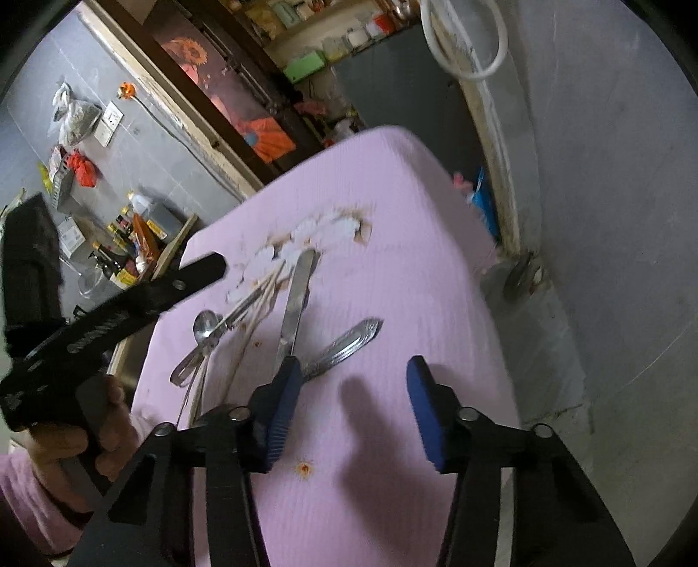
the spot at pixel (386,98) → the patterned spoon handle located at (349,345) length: 38.5 inches
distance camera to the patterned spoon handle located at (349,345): 6.3 inches
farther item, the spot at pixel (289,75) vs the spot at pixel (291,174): the spot at pixel (289,75)
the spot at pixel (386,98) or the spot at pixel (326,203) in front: the spot at pixel (326,203)
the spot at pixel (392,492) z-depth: 3.9 inches
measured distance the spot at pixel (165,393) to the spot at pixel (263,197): 13.1 inches
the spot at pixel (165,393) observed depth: 10.2 inches
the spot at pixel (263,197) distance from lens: 16.2 inches
